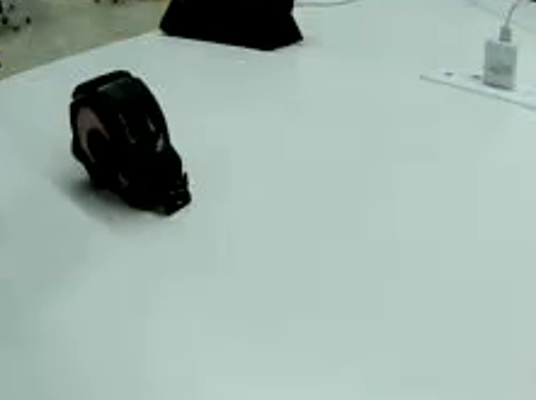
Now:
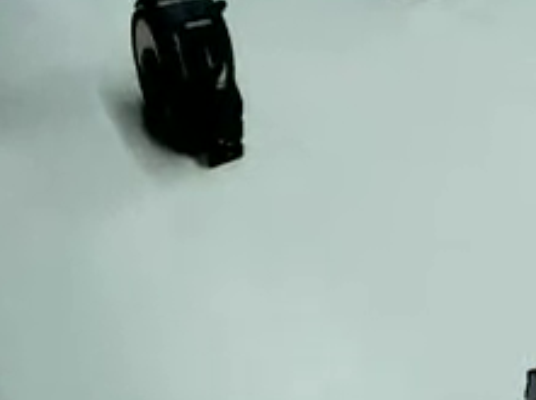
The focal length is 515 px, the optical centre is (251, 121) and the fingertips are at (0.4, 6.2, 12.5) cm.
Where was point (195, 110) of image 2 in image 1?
[143, 172]
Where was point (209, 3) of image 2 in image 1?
[137, 82]
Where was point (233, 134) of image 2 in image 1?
[180, 185]
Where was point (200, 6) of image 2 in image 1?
[131, 85]
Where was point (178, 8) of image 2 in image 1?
[115, 90]
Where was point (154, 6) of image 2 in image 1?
[94, 92]
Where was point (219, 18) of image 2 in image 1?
[148, 92]
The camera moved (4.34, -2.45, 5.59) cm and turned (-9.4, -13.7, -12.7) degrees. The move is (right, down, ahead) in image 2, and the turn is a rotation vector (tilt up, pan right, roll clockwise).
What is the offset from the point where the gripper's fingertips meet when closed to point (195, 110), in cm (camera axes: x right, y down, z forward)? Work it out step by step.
Same point in image 1: (143, 172)
Lens distortion: small
Corrected for the turn = (143, 172) rotated by (9.4, 13.7, 12.7) degrees = (268, 76)
Parallax in x = 268 - 195 = 73 px
Pixels from centre = 268 - 251 = 17 px
Depth = (focal length · move right - pixels from centre · move ahead) / parallax = (515 · 4.34 - 17 · 5.59) / 73 = (2235.1 - 95.03) / 73 = 2140.07 / 73 = 29.3 cm
Right of the camera = (x - centre x) · depth / focal length = (195 - 251) · 29.3 / 515 = -3.2 cm
Down from the camera = (y - centre y) · depth / focal length = (110 - 121) · 29.3 / 515 = -0.6 cm
From the fingertips = (right, down, depth) - fingertips = (-3.2, -0.6, 29.3) - (0.4, 6.2, 12.5) = (-3.6, -6.8, 16.8) cm
Between the fingers? no
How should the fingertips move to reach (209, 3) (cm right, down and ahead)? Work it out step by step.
Same point in image 1: (137, 82)
Lens distortion: small
Corrected for the turn = (137, 82) rotated by (9.4, 13.7, 12.7) degrees = (281, -14)
Parallax in x = 281 - 209 = 72 px
Pixels from centre = 281 - 251 = 30 px
Depth = (focal length · move right - pixels from centre · move ahead) / parallax = (515 · 4.34 - 30 · 5.59) / 72 = (2235.1 - 167.7) / 72 = 2067.4 / 72 = 28.7 cm
Right of the camera = (x - centre x) · depth / focal length = (209 - 251) · 28.7 / 515 = -2.3 cm
Down from the camera = (y - centre y) · depth / focal length = (3 - 121) · 28.7 / 515 = -6.6 cm
From the fingertips = (right, down, depth) - fingertips = (-2.3, -6.6, 28.7) - (0.4, 6.2, 12.5) = (-2.7, -12.8, 16.2) cm
Between the fingers? no
